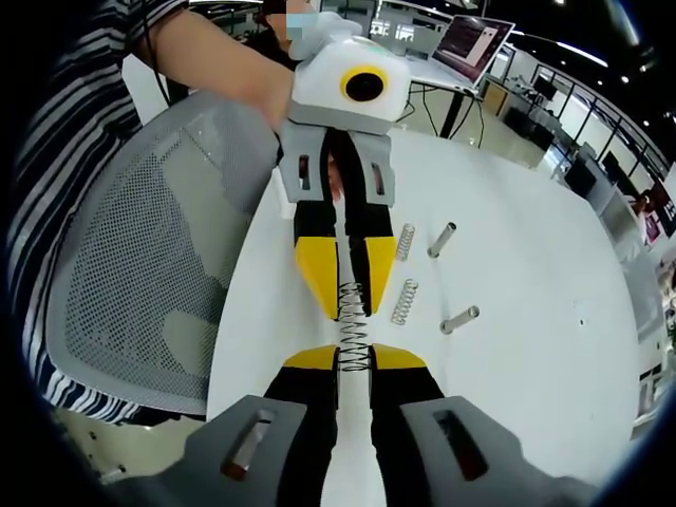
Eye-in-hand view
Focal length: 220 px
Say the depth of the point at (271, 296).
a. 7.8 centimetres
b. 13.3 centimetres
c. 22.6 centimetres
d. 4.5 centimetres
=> c.
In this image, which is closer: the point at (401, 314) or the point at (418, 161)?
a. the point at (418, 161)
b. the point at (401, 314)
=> b.
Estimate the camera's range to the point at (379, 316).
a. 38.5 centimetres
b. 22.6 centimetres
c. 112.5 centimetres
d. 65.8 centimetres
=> b.
